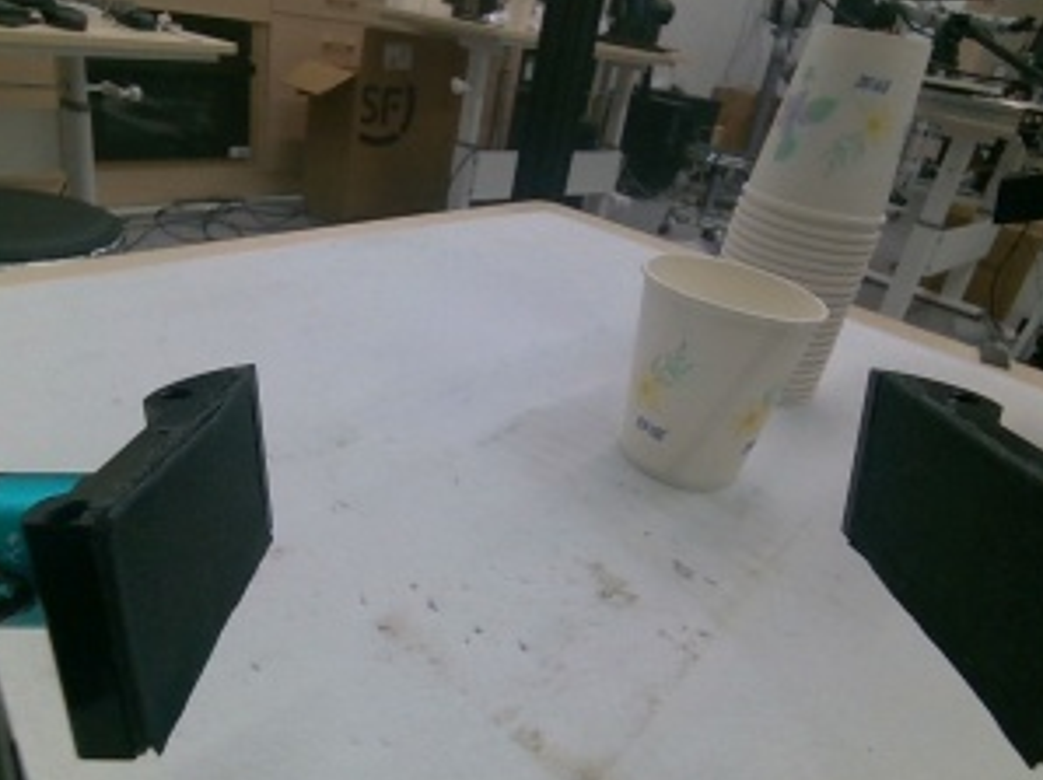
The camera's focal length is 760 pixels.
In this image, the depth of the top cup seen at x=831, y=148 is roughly 0.352 metres.
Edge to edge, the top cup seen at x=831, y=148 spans 0.057 metres.
